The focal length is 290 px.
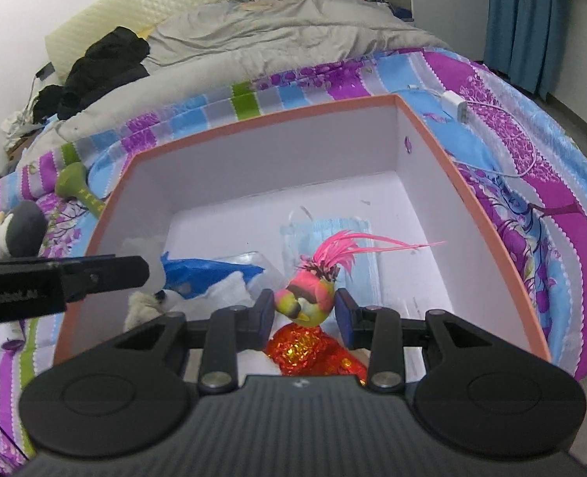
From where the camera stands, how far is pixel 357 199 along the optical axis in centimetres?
35.3

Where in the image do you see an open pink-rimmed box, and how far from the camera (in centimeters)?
[259, 120], 31.0 centimeters

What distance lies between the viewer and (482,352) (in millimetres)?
63

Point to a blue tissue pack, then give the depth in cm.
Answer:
(212, 276), 25.8 cm

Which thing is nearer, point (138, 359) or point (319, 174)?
point (138, 359)

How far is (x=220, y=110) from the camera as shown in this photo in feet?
1.73

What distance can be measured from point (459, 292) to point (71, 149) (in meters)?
0.83

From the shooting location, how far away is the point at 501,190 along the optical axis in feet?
0.99

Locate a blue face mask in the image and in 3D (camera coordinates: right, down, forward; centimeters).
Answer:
(364, 275), at (6.4, 3.3, 25.8)

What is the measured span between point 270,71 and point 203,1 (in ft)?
4.48

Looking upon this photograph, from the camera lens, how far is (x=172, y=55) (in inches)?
30.57

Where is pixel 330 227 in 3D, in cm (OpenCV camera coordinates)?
(3.5, -1.1, 28.0)

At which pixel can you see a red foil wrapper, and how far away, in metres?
(306, 348), 0.215 metres

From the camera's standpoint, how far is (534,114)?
1.054 feet

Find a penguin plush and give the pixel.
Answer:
(15, 231)

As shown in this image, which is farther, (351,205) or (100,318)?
(351,205)

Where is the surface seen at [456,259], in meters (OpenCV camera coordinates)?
(0.139, 0.019, 0.221)

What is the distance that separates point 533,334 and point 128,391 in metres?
0.18

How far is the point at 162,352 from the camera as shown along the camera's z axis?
0.231ft

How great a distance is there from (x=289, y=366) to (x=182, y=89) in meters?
0.60

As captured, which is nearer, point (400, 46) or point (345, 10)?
point (400, 46)

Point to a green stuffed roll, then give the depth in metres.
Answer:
[77, 186], 0.494 metres

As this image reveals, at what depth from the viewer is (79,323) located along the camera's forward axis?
195 millimetres
